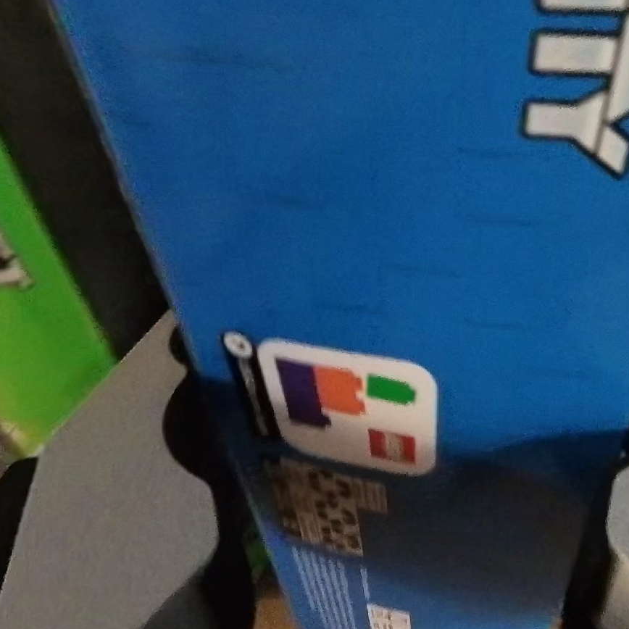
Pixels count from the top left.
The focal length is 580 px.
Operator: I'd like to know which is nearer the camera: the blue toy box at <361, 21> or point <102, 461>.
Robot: blue toy box at <361, 21>
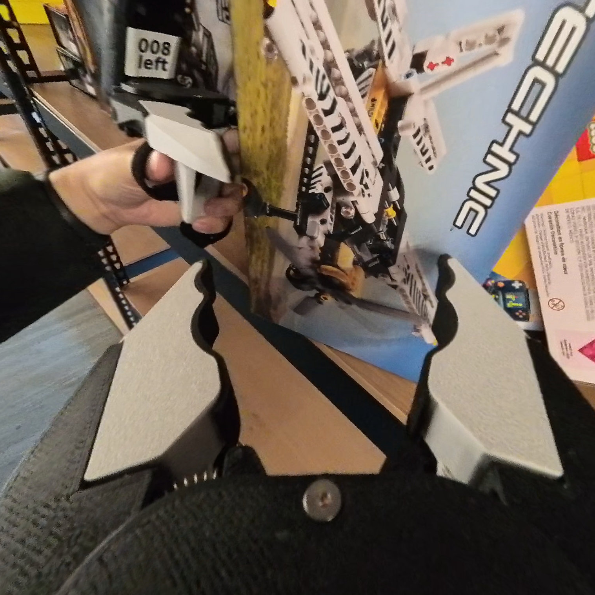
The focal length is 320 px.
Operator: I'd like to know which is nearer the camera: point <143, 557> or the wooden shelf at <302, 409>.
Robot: point <143, 557>
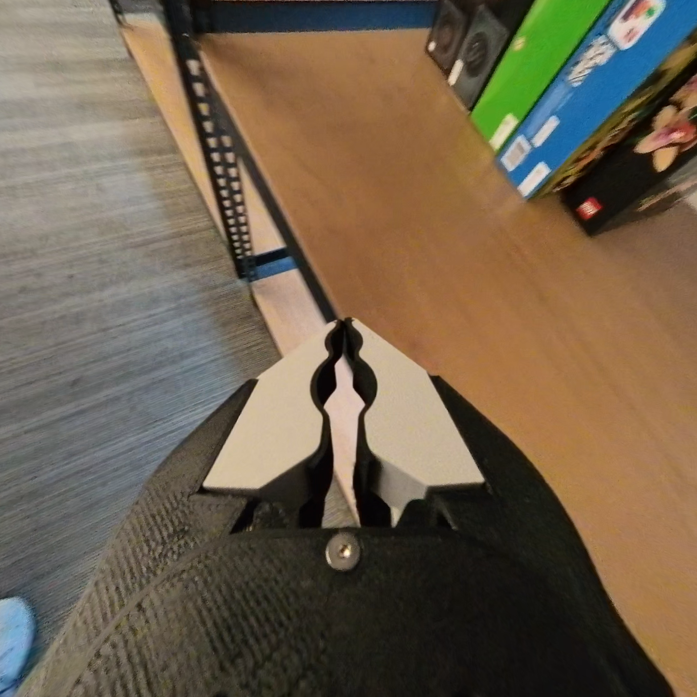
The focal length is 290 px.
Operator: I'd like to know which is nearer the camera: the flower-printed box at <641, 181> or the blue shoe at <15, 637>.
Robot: flower-printed box
